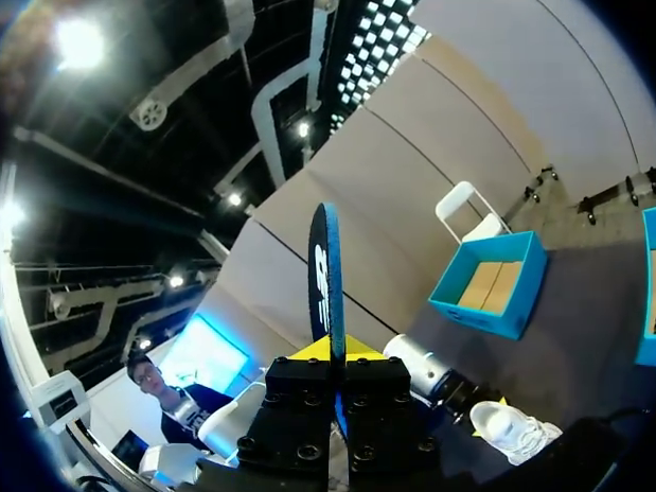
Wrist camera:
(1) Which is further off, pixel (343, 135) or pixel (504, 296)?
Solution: Pixel (343, 135) is the more distant one.
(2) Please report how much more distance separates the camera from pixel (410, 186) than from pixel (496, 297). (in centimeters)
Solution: That's about 127 centimeters.
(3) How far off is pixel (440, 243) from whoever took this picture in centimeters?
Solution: 194 centimeters from the camera.
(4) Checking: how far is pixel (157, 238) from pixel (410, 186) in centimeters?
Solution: Close to 569 centimeters.
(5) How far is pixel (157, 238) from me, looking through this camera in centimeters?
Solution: Somewhere near 444 centimeters.
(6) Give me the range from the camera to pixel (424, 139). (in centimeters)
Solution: 175 centimeters or so.
